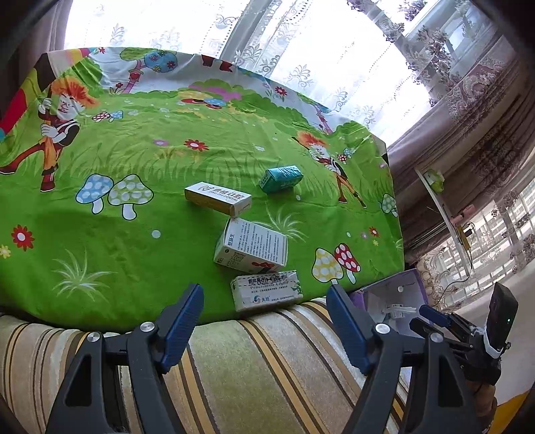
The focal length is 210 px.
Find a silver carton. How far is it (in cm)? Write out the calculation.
Pixel: (266, 290)
Edge pixels: (263, 273), (269, 306)
Size in pixels = √((269 - 263)² + (306 - 273)²) = 34 px
True size ≈ 3.4 cm
Depth = focal length · true size / size in pixels = 210 · 3.4 / 34 = 21.0 cm
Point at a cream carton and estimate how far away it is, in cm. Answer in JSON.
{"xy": [217, 199], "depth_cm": 20.7}
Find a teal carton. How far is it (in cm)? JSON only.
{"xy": [281, 179], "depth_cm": 29.5}
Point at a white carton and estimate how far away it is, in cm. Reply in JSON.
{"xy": [252, 247], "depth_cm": 20.1}
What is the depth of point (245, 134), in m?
0.378
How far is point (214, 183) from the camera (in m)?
0.276
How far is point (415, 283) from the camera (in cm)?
43.5
